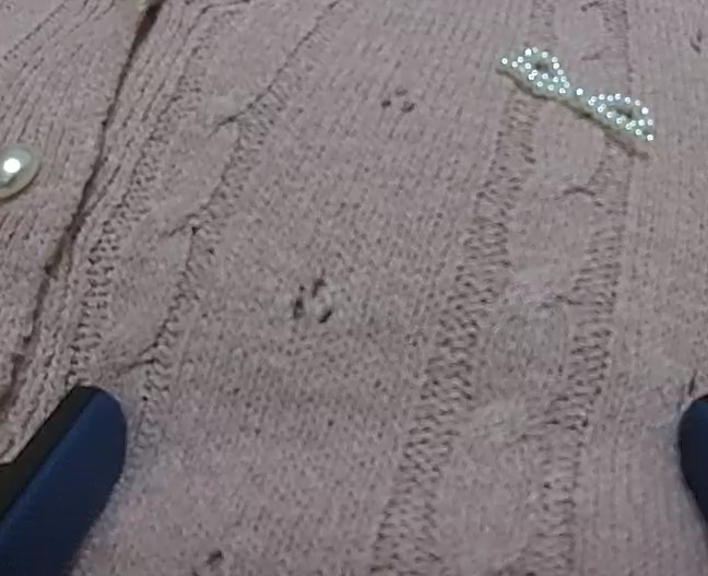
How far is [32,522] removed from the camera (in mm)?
76

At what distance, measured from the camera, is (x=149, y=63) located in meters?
0.147

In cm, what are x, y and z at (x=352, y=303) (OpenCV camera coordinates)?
(0.0, 0.3, 11.2)

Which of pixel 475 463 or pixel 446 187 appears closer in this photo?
pixel 475 463

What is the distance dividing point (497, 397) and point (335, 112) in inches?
2.72

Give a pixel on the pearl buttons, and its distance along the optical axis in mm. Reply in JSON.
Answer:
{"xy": [9, 175], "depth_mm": 125}

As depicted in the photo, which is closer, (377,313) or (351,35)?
(377,313)

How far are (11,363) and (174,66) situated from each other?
0.256ft

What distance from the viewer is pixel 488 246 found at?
0.118 meters

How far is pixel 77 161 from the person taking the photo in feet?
0.416

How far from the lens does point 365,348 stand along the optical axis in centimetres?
10.8

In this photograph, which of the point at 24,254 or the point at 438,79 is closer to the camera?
the point at 24,254

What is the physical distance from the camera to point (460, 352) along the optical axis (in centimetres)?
10.6

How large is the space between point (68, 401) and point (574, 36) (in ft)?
0.459

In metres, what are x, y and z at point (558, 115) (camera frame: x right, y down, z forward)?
(0.044, -0.037, 0.135)

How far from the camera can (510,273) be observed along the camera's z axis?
114 mm

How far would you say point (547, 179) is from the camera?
126 millimetres

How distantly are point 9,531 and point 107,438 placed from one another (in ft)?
0.080
